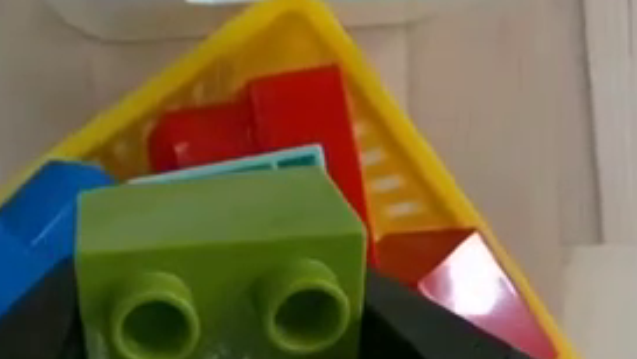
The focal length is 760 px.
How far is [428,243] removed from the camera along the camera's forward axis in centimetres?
15.9

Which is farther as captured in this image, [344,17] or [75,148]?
[344,17]

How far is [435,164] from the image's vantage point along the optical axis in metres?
0.164

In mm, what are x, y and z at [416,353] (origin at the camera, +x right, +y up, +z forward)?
(9, -17, 78)

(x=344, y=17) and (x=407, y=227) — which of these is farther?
(x=344, y=17)

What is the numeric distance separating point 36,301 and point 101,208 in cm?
1.3

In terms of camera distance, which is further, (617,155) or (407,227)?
(617,155)

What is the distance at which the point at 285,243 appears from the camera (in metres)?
0.082

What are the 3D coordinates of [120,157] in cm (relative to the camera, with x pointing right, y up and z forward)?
(-4.0, 0.5, 15.1)

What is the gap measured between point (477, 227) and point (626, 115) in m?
0.108

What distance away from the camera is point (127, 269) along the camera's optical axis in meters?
0.080

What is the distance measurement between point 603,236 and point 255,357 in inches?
6.89

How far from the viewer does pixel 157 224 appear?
83mm

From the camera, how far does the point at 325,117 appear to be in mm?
142

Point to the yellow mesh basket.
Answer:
[453,210]

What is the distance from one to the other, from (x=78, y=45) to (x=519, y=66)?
12.6cm

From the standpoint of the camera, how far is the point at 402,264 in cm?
15.7

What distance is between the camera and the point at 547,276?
0.768ft
